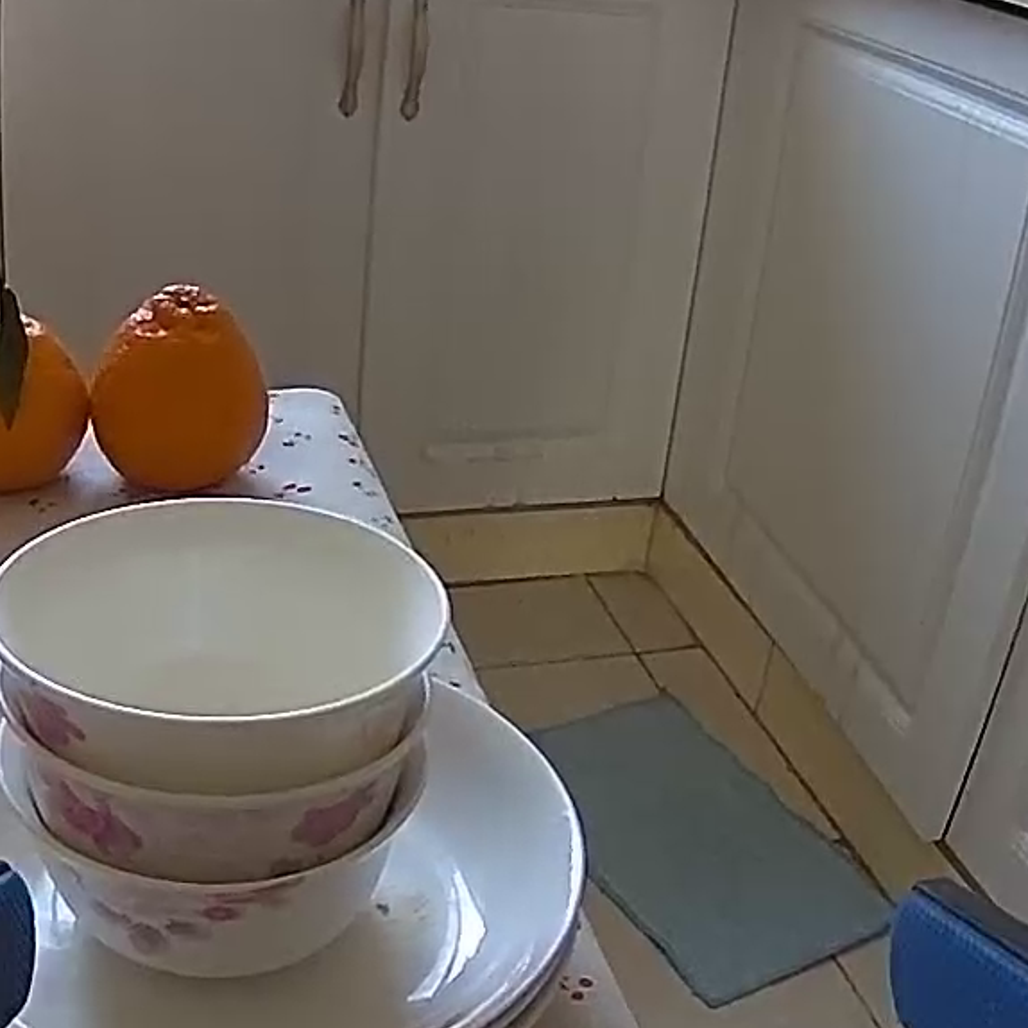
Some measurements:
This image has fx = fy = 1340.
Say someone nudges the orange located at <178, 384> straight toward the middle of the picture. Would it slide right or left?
Right.
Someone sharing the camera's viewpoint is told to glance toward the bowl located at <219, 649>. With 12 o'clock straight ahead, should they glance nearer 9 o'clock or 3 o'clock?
9 o'clock.
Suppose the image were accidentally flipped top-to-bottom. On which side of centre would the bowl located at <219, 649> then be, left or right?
Left.
